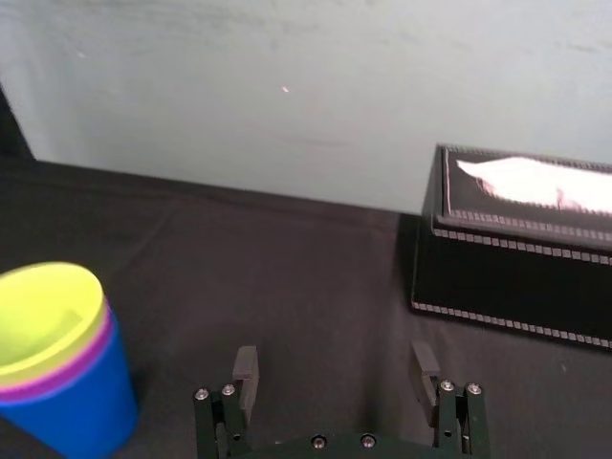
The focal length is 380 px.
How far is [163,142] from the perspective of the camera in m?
0.767

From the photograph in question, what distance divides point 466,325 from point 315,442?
0.718 ft

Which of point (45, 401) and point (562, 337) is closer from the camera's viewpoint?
point (45, 401)

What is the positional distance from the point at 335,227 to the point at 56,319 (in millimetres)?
263

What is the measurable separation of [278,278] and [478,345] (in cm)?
17.2

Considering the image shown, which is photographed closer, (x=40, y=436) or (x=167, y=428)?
(x=40, y=436)

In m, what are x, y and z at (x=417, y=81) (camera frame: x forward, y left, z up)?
(0.582, -0.167, 0.239)

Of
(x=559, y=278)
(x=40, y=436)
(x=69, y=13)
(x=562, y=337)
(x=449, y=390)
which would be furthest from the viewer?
(x=69, y=13)

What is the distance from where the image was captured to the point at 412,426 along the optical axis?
236 millimetres

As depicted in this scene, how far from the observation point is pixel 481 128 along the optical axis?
1.965 feet

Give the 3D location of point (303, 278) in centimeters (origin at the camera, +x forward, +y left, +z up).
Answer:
(34.0, 0.6, -3.9)

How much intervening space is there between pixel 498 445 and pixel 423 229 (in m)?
0.169

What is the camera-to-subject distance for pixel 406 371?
0.876 ft

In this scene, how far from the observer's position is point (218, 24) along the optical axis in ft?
1.986

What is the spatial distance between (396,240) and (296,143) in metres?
0.373

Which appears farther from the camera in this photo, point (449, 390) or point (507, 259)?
point (507, 259)

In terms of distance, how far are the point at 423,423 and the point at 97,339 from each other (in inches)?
7.71

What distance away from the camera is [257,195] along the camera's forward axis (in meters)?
0.445

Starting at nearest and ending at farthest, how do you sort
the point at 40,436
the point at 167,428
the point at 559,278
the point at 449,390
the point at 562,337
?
the point at 449,390
the point at 40,436
the point at 167,428
the point at 559,278
the point at 562,337

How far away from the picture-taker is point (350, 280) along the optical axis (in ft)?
1.111

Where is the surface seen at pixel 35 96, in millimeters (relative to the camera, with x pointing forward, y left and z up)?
(780, 573, 292)

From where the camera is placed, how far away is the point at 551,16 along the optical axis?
0.496 metres

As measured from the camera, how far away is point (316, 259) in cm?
36.0
